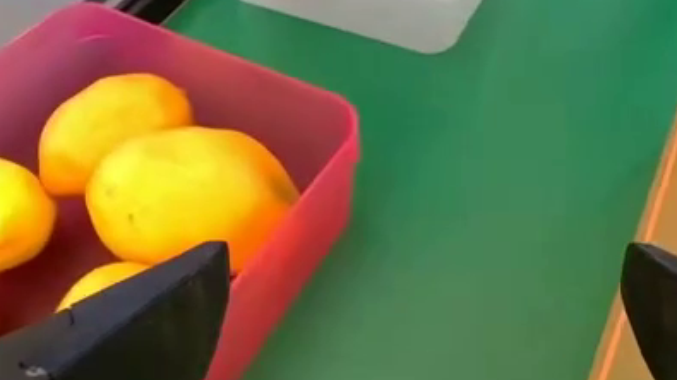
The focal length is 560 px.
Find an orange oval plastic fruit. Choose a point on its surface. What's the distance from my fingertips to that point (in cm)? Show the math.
Where the fingertips would meet: pixel (430, 267), depth ≈ 11.0 cm
Orange oval plastic fruit: pixel (131, 105), depth ≈ 27.1 cm
Forward = object depth - fingertip depth = 27.1 - 11.0 = 16.1 cm
Right of the fingertips ≈ -13.1 cm
Down from the fingertips ≈ -5.1 cm
Straight-line distance = √(forward² + right² + down²) = √(16.1² + (-13.1)² + (-5.1)²) = 21.4 cm
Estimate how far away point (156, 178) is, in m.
0.228
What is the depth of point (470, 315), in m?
0.254
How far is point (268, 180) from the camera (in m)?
0.240
